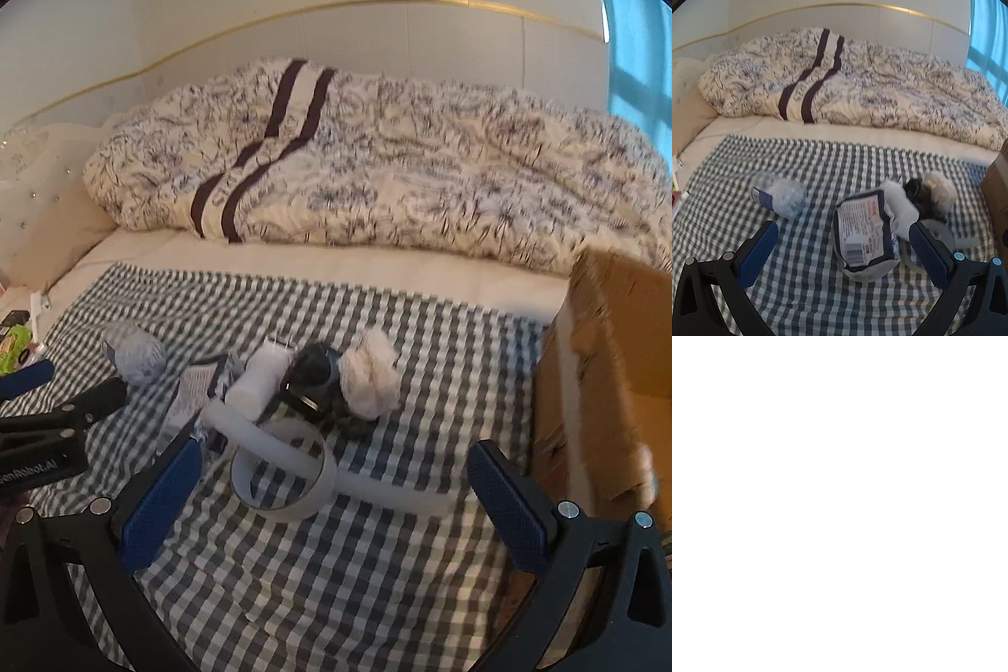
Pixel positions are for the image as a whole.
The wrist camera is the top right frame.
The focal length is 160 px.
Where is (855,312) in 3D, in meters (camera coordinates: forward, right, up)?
(0.141, 0.019, -0.184)

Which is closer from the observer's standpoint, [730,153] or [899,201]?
[899,201]

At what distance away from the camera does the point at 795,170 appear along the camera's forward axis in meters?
0.33

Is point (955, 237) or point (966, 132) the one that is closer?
point (955, 237)

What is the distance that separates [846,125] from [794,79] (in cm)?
31.1

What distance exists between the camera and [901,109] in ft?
1.37

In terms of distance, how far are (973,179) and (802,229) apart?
15.98 inches

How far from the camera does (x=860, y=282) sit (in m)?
0.17

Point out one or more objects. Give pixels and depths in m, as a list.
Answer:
- crumpled plastic bottle [782, 197]: 0.231 m
- soft wrapped packet [864, 232]: 0.195 m
- bunched patterned duvet [875, 85]: 0.549 m

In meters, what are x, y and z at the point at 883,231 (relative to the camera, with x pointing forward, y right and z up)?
(0.182, 0.054, -0.078)

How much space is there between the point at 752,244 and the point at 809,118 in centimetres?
45.2

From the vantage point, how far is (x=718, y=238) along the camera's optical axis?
0.665 ft

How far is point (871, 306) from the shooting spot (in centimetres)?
14.7

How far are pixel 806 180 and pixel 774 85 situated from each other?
1.368ft

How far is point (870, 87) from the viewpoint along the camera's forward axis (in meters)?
0.53

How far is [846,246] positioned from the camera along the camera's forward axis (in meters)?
0.19

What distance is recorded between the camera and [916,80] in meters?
0.58

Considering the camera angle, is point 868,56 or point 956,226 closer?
point 956,226
